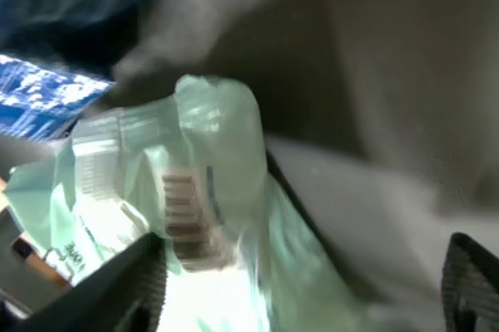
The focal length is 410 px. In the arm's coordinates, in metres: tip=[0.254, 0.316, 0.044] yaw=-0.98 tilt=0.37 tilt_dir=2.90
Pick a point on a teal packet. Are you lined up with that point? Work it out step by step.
Teal packet: pixel (156, 169)
Going straight down, the gripper lands at: (319, 185)
Gap right in the image: about -0.030 m
Gap up in the image: about 0.021 m
Image right, in the arm's axes = (cos(yaw), sin(yaw)) = (cos(-0.98), sin(-0.98)) = (0.557, -0.830)
Image up, in the arm's axes = (-sin(yaw), cos(yaw)) = (0.830, 0.557)
Move = gap right * image right + gap up * image up = -0.030 * (0.557, -0.830) + 0.021 * (0.830, 0.557) = (0.001, 0.037) m
Goal = tip + move = (0.254, 0.316) + (0.001, 0.037) = (0.255, 0.353) m
Distance to move = sqrt(0.001^2 + 0.037^2) = 0.037 m
Lined up (within 0.02 m)? 0.037 >= 0.02, so no
